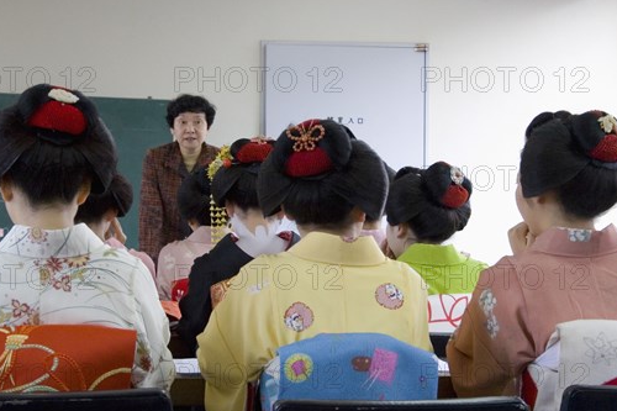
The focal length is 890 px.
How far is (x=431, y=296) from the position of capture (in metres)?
2.62

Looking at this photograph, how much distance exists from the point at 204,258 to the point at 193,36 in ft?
11.1

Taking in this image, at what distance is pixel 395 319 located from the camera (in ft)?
5.69

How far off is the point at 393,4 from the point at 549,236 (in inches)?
165

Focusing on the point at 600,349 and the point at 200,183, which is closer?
the point at 600,349

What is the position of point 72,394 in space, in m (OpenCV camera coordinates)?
(-0.30, 0.24, 1.13)

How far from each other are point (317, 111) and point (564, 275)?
3.96 metres

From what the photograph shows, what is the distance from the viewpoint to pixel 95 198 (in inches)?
108

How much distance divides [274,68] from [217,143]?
0.59m

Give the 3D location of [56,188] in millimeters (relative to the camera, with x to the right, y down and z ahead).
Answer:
(-462, -32, 1630)

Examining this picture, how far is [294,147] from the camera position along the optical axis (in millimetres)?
1853

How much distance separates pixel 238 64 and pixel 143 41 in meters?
0.60

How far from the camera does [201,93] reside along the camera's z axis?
556cm

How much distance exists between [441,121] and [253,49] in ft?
4.25

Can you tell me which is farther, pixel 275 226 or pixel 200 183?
pixel 200 183

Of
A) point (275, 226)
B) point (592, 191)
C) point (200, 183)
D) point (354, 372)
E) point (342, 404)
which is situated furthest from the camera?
point (200, 183)

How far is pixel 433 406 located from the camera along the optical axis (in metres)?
1.03

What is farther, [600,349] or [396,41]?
[396,41]

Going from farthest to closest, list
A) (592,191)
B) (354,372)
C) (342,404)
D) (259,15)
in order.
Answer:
(259,15), (592,191), (354,372), (342,404)

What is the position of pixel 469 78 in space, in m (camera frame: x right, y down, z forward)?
(1.06, -0.83, 5.89)

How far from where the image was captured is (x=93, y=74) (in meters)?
5.40

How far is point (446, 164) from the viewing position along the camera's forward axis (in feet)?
9.70

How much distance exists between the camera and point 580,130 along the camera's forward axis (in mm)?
1800
